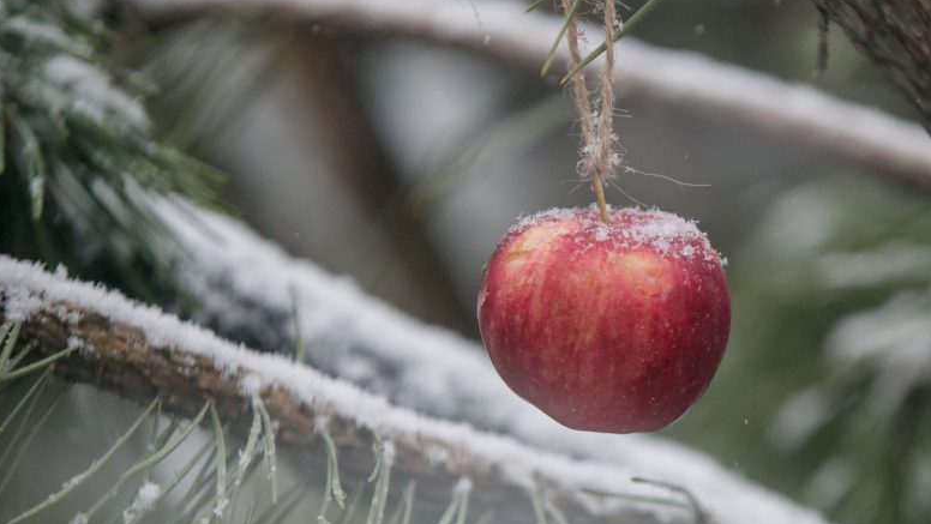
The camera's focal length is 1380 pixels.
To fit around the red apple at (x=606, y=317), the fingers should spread 6.6 cm.
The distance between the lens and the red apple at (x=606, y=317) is 35.5 cm.
